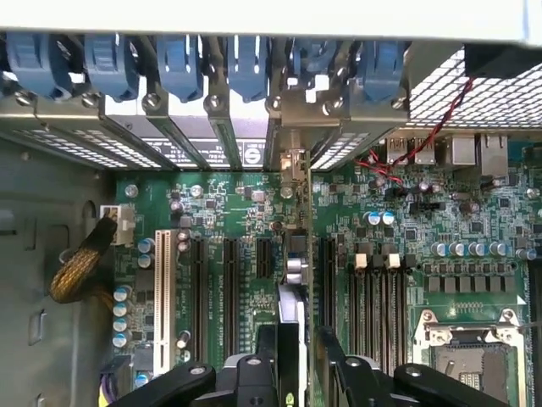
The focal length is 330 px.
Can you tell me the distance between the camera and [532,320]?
0.220m

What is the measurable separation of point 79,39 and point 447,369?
0.257 metres

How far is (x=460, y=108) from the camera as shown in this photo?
6.18 inches

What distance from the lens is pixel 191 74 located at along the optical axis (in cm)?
9.6

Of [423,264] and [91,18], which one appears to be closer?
[91,18]

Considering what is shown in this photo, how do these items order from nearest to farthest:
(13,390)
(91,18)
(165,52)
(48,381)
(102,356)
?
(91,18) < (165,52) < (13,390) < (48,381) < (102,356)

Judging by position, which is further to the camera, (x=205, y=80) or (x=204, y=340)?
(x=204, y=340)

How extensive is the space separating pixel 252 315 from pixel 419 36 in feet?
0.603

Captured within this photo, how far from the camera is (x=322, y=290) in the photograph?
215mm

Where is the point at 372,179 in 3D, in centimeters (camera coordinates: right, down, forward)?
(6.8, -1.9, 22.3)

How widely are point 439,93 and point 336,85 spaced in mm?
55

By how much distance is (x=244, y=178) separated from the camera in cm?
22.0

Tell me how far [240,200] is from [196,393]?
146 millimetres

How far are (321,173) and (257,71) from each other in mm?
131

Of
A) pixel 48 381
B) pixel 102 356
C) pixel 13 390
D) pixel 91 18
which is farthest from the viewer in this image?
pixel 102 356

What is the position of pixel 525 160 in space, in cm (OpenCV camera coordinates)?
(17.6, -3.2, 22.7)

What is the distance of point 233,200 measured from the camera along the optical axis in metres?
0.219

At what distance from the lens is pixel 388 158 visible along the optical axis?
0.683 ft

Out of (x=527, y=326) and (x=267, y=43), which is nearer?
(x=267, y=43)

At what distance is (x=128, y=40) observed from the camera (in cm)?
9.4

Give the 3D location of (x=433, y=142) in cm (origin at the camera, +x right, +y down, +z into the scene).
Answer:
(10.2, -4.1, 20.7)

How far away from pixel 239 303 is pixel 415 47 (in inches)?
6.79

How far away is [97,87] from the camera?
0.323 ft
